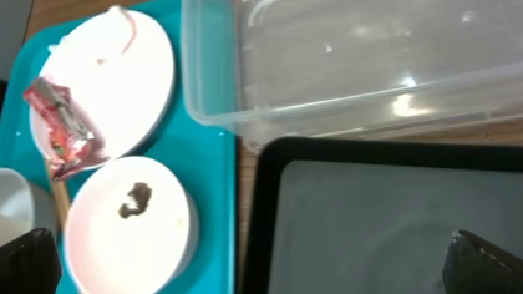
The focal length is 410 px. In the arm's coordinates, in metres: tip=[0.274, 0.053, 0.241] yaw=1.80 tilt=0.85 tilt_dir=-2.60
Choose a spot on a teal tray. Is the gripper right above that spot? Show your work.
Teal tray: pixel (191, 147)
Spot straight below the gripper: (357, 257)
Gap right in the image ~ -0.152 m
Gap up in the image ~ 0.102 m
Image right, in the arm's axes = (cos(yaw), sin(yaw)) = (cos(1.80), sin(1.80)) = (-0.227, 0.974)
Image up, in the arm's axes = (-sin(yaw), cos(yaw)) = (-0.974, -0.227)
Move = gap right * image right + gap up * image up = -0.152 * (-0.227, 0.974) + 0.102 * (-0.974, -0.227) = (-0.065, -0.171) m
Target = tip + move = (0.274, 0.053) + (-0.065, -0.171) = (0.209, -0.118) m
Length of the move = sqrt((-0.065)**2 + (-0.171)**2) = 0.183 m
Lined up (within 0.02 m)? 0.183 >= 0.02, so no
